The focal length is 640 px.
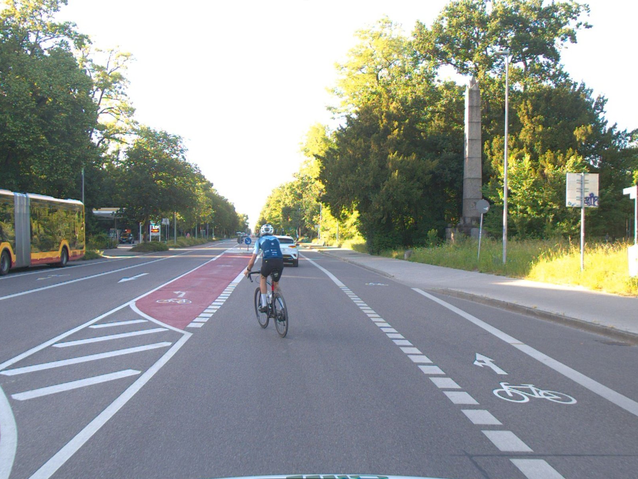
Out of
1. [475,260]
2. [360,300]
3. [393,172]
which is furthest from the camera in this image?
[393,172]

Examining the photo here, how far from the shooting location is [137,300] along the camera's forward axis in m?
14.5

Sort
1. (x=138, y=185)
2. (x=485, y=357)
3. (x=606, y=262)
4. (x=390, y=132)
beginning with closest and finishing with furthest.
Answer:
(x=485, y=357) < (x=606, y=262) < (x=390, y=132) < (x=138, y=185)

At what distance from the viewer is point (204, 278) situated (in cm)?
2191

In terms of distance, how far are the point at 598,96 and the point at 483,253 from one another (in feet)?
76.0

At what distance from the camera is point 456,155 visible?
47842mm

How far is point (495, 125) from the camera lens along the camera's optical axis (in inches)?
1794

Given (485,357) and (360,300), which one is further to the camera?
(360,300)

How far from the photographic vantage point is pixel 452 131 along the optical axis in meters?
50.0

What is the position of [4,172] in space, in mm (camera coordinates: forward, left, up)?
(37644, 18578, 3770)

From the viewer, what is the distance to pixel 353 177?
4489 cm

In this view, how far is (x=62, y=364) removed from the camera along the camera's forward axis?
7.49 metres

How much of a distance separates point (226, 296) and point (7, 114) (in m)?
25.9

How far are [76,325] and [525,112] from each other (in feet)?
129

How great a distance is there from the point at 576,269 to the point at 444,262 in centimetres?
1243

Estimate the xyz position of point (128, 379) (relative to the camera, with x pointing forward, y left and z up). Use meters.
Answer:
(6.83, 2.03, -1.42)

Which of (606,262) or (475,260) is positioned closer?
(606,262)

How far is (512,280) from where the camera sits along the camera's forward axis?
22.7 meters

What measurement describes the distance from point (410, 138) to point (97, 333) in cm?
4123

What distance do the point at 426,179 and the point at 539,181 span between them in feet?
25.8

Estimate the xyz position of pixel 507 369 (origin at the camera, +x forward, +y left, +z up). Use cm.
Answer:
(796, -231, -152)

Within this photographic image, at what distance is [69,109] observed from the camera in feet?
120

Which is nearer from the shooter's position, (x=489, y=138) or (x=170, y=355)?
(x=170, y=355)
